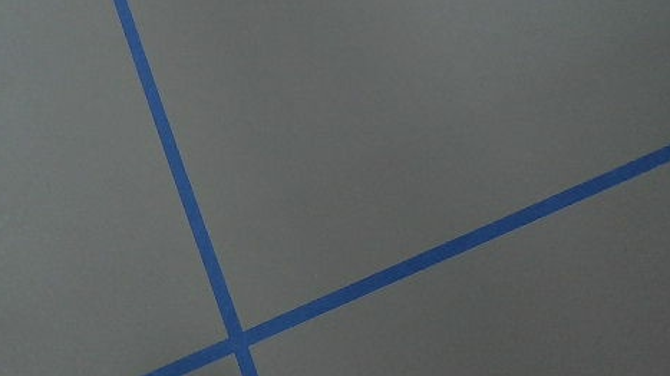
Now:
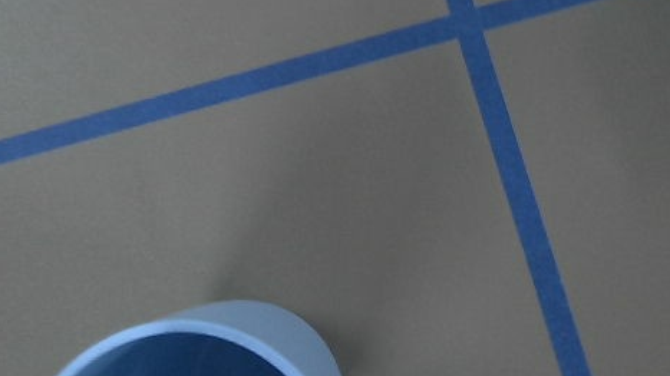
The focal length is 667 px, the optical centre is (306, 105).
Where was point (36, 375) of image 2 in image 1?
out of view
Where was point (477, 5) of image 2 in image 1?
[244, 329]
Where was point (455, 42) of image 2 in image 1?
[232, 356]
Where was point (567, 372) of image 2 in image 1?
out of view
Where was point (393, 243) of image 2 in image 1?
out of view
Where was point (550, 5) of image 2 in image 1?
[285, 325]
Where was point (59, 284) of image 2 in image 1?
out of view
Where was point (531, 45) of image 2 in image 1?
[276, 352]
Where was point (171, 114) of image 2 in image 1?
out of view
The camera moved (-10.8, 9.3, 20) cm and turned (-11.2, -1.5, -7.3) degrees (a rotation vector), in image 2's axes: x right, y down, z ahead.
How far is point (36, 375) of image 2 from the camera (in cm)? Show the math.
In image 1: out of view, so can't triangulate
Estimated depth ≈ 25.9 cm
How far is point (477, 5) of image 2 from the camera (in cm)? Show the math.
In image 1: (244, 329)
Lens distortion: small
With the camera's turn undone = (244, 329) rotated by (11.2, 1.5, 7.3) degrees = (245, 183)
Parallax in x = 245 − 477 = -232 px
Pixels from centre = 245 − 306 = -61 px
Depth = (focal length × move right − pixels from centre × move ahead) / parallax = (667 × (-10.8) − (-61) × 20) / (-232) = (-7203.6 − (-1220)) / (-232) = -5983.6 / (-232) = 25.8 cm
